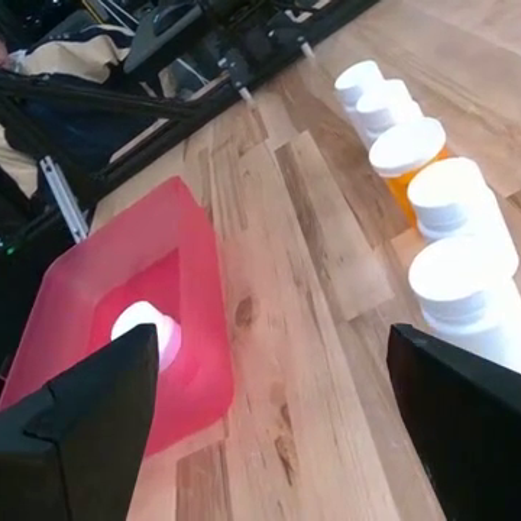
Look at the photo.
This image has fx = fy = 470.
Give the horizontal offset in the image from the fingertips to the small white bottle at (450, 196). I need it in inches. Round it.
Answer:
Right: 4 inches
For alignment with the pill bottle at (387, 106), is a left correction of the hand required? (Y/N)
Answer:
N
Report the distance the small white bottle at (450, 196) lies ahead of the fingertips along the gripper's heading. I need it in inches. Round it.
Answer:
5 inches
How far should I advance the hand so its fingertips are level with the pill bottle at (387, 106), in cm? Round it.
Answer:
24 centimetres
